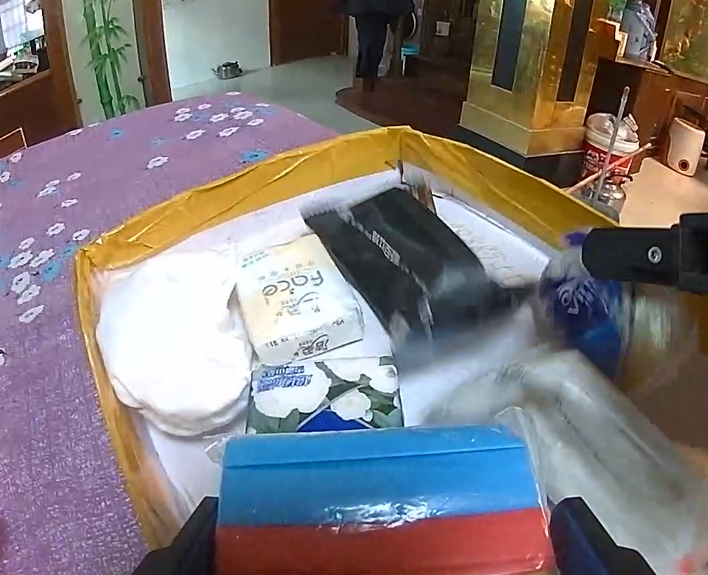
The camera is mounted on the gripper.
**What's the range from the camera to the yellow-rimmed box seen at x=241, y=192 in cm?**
27 centimetres

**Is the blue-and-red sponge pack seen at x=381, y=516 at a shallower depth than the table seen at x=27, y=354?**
yes

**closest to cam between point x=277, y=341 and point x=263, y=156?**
point x=277, y=341

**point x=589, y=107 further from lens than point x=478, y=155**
yes

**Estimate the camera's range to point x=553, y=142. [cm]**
198 centimetres

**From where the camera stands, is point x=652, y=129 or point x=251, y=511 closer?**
point x=251, y=511

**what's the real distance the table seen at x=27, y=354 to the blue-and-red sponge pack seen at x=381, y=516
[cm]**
23 centimetres

